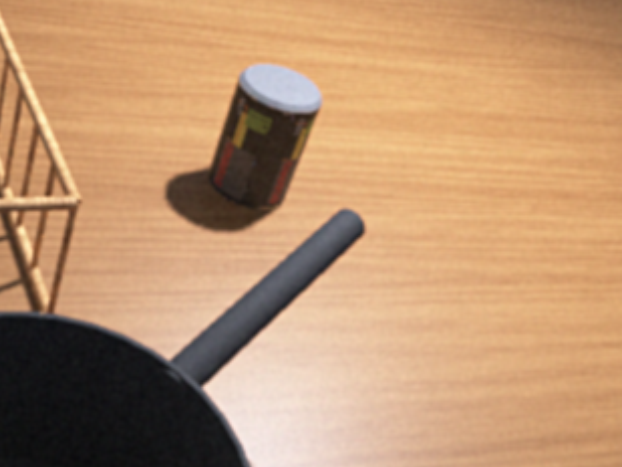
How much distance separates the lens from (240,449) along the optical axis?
0.423m

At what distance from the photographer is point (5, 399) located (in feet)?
1.548

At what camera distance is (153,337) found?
622 millimetres

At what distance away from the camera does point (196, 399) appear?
1.457 feet

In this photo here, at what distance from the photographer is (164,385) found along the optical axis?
454 millimetres

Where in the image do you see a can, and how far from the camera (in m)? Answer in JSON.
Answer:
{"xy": [264, 135], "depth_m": 0.735}
